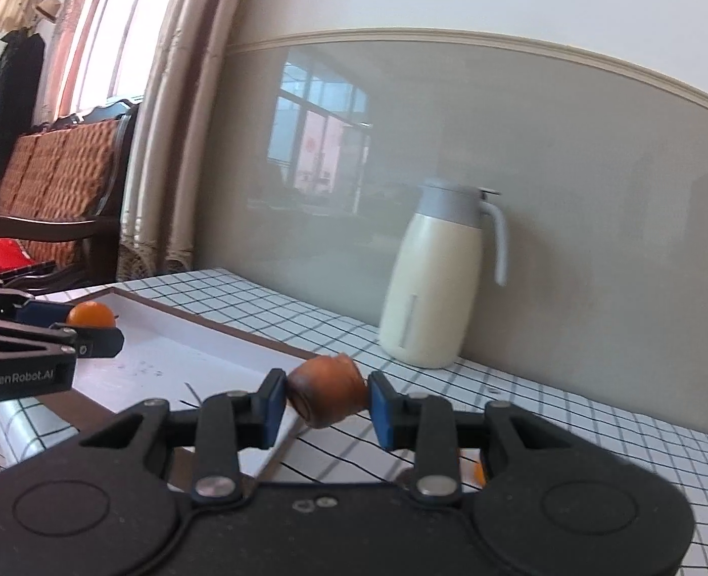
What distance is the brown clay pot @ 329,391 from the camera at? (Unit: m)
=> It's roughly 0.131 m from the lens.
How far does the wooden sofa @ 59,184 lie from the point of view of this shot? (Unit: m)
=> It's roughly 0.966 m from the lens.
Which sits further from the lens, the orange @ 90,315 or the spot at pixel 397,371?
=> My answer is the spot at pixel 397,371.
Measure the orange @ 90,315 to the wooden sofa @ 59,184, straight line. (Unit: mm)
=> That's roughly 1208 mm.
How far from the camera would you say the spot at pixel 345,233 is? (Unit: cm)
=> It's about 71.7 cm away.
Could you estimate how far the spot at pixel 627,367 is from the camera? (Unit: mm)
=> Looks like 509 mm.
